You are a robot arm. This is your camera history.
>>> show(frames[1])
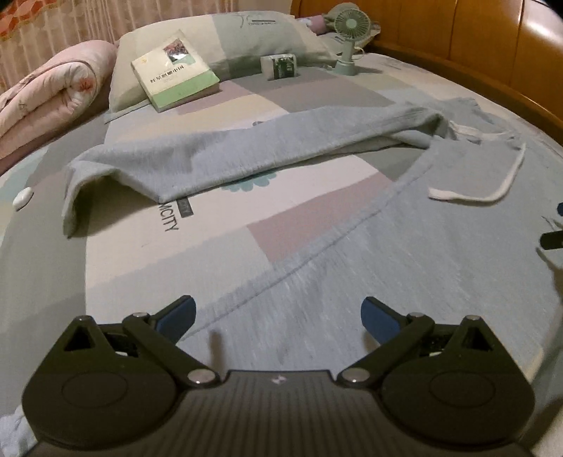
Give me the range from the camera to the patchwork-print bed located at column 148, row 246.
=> Approx. 0.237 m.
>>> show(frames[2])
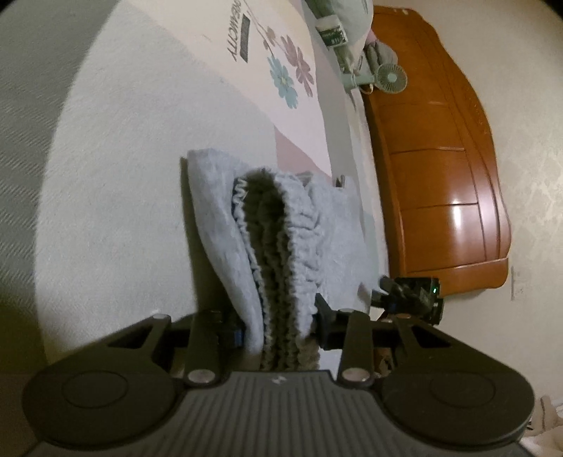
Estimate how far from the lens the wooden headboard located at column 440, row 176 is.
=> Approx. 0.968 m.
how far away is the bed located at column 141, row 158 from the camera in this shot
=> Approx. 0.100 m.
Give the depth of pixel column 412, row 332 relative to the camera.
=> Approx. 0.079 m.
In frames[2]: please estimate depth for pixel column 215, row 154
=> Approx. 0.122 m.
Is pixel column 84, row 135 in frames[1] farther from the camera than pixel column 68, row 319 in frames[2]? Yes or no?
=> Yes.
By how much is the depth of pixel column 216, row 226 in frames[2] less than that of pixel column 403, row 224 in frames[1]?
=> 0.113 m.
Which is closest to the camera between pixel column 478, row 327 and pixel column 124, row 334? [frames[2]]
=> Pixel column 124, row 334.
